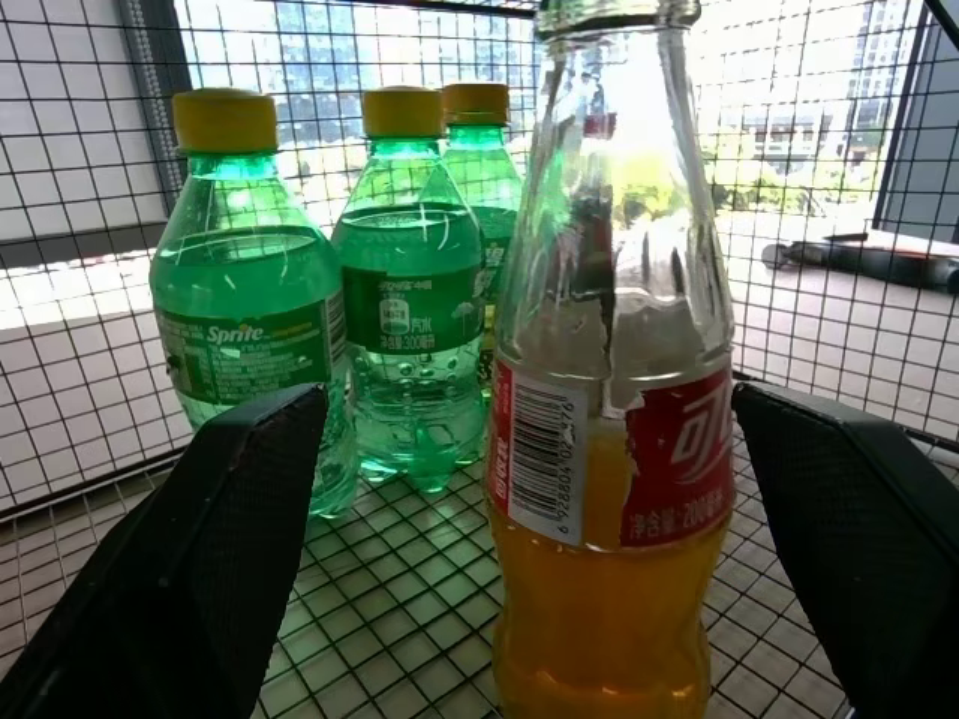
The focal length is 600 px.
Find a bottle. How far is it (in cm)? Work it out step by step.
Position in the image: (244, 273)
Opposite edges: (154, 312), (340, 296)
Span in pixels = √((340 − 154)² + (312 − 296)²) = 187 px
True span ≈ 6.0 cm
Distance = focal length × true span / span in pixels = 600 × 6.0 / 187 = 19.3 cm
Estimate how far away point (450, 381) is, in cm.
23.6
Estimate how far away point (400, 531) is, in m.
0.236
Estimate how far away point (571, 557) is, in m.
0.118
